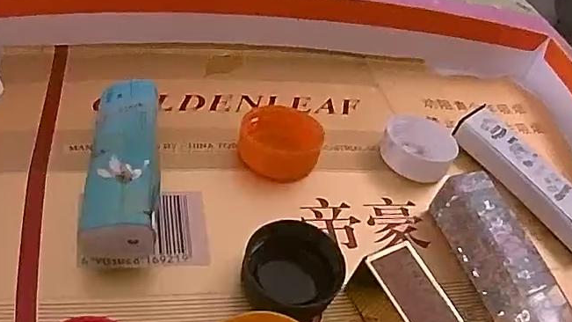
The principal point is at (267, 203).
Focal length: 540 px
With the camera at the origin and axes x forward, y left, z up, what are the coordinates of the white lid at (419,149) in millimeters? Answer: (201, -60, 31)
